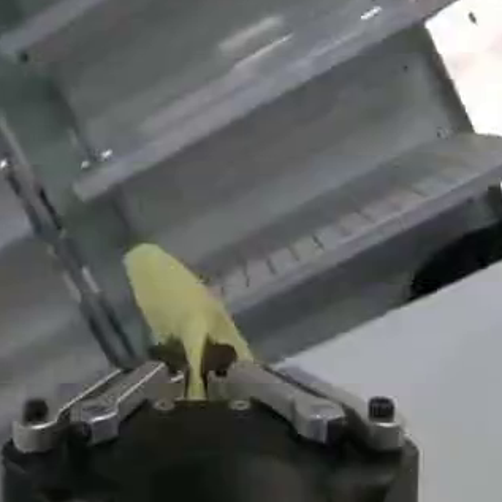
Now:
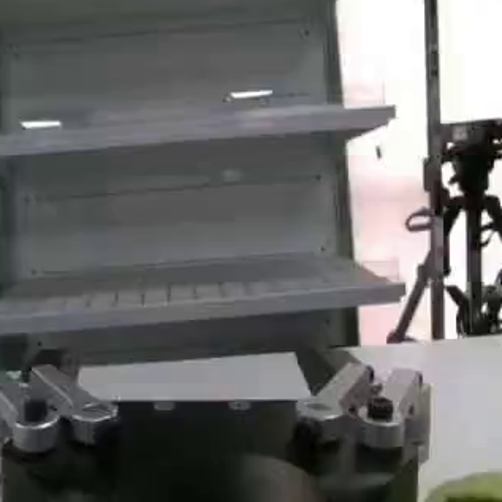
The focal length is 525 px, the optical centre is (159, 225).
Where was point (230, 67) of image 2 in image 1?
[276, 0]
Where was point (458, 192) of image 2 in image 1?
out of view
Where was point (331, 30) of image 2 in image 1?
out of view
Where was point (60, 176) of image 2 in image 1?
[162, 174]
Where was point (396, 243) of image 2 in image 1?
out of view
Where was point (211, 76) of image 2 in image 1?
[262, 18]
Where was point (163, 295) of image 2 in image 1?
[315, 243]
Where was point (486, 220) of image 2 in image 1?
out of view
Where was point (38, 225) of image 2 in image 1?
[161, 226]
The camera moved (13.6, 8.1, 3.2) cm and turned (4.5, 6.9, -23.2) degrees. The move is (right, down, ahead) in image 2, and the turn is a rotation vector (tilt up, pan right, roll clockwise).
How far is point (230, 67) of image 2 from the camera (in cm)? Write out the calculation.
Same point in image 1: (276, 0)
Lens distortion: small
Corrected for the turn = (276, 0) rotated by (-4.5, -6.9, 23.2) degrees = (277, 100)
Parallax in x = 277 − 230 = 47 px
Pixels from centre = 277 − 159 = 118 px
Depth = (focal length × move right − pixels from centre × move ahead) / parallax = (525 × 13.6 − 118 × 3.2) / 47 = (7140 − 377.6) / 47 = 6762.4 / 47 = 143.9 cm
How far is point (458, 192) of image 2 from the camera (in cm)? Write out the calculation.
Same point in image 1: out of view, so can't triangulate
Estimated depth ≈ 125.6 cm
